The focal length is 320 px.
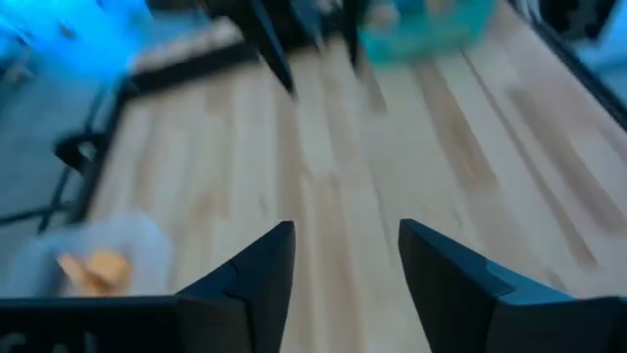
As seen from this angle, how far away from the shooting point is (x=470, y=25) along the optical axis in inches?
17.72

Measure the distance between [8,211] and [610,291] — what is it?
2.942 metres

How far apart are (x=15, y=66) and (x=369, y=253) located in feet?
14.571

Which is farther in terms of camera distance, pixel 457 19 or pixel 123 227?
pixel 457 19

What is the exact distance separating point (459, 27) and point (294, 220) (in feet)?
1.183

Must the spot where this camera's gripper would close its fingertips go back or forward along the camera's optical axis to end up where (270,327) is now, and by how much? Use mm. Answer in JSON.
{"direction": "back", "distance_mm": 34}

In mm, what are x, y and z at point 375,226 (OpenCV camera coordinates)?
(67, 52, 361)

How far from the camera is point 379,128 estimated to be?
43.4 centimetres

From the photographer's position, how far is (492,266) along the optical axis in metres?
0.071

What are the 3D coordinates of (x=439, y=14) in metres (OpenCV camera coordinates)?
(0.171, -0.231, 0.439)

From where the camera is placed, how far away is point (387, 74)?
0.489 m

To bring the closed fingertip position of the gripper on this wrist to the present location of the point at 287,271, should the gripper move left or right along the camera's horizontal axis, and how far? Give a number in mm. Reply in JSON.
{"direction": "left", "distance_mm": 18}

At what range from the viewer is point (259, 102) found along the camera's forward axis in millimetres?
538

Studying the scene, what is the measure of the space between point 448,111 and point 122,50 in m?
3.322

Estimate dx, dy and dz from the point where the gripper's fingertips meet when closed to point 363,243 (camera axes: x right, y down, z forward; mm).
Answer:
(43, 52, 244)

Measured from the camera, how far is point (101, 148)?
0.573 meters

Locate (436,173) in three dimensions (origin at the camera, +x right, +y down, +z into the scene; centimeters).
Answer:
(14.2, -0.8, 37.6)

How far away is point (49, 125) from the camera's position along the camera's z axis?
2.556 m

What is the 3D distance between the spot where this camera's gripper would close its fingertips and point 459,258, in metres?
0.042

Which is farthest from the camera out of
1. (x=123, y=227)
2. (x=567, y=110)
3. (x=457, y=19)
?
(x=457, y=19)

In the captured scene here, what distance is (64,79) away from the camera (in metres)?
2.923

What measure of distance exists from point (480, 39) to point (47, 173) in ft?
9.056

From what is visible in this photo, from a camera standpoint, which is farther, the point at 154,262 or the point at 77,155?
the point at 77,155

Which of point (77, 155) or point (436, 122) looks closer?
point (436, 122)

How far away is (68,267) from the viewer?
0.412 metres

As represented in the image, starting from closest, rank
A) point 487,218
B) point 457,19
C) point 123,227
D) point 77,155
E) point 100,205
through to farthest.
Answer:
point 487,218 < point 123,227 < point 457,19 < point 100,205 < point 77,155

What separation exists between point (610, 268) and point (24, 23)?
5076mm
